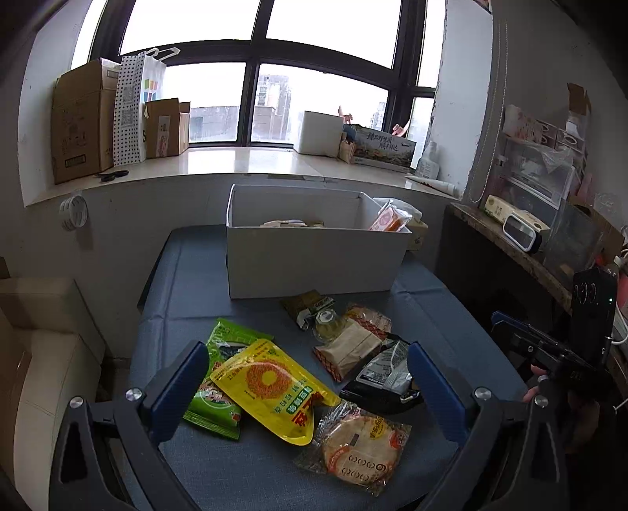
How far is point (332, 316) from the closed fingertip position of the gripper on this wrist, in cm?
18.0

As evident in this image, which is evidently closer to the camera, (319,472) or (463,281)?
(319,472)

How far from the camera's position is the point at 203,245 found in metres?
0.471

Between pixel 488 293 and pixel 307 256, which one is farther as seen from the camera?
pixel 488 293

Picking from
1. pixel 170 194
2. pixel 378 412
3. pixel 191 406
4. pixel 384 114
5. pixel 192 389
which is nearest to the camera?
pixel 192 389

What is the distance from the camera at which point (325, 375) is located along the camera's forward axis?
0.274m

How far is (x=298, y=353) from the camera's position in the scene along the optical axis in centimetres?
29.5

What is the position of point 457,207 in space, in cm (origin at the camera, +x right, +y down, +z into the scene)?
(49.6, -21.8, 68.3)

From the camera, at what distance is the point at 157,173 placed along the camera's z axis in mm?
472

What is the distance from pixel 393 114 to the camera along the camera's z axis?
98.7 centimetres

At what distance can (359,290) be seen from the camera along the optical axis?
0.412 metres

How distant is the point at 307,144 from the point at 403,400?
90.0 cm

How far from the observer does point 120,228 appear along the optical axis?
465mm

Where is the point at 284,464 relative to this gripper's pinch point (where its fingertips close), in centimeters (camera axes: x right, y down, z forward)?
(-2.4, 14.9, 4.7)

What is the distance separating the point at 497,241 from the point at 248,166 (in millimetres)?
729

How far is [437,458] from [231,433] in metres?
0.227

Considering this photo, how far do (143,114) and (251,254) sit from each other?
71.0cm

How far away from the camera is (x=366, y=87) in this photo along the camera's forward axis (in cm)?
91.5

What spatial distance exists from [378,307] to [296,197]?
27.8 centimetres

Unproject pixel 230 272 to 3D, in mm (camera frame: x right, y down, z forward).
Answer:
(-111, 0, 327)

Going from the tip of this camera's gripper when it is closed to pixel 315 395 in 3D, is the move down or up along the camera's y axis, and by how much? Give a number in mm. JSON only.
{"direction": "down", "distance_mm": 89}

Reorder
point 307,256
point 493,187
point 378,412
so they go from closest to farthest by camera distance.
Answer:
point 378,412
point 307,256
point 493,187

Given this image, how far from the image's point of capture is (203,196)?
50.2cm

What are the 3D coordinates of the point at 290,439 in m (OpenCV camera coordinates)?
(-0.017, 0.154, 0.184)

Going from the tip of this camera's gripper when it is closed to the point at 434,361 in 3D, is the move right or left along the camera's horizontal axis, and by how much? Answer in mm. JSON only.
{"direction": "right", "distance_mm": 52}

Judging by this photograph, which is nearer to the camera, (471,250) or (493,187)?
(493,187)

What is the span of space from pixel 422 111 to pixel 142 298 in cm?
135.9
